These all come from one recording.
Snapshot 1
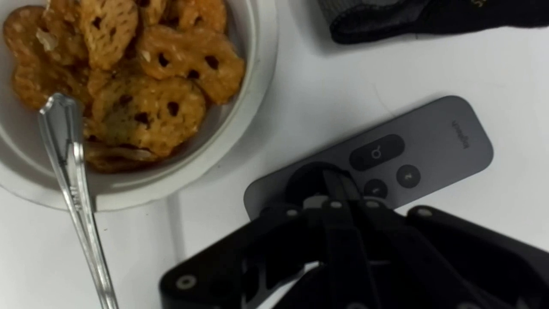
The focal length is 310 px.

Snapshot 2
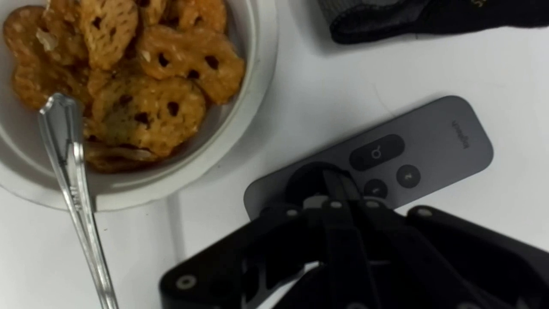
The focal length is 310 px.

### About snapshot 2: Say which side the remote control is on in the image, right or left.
right

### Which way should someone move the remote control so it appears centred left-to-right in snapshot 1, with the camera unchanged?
left

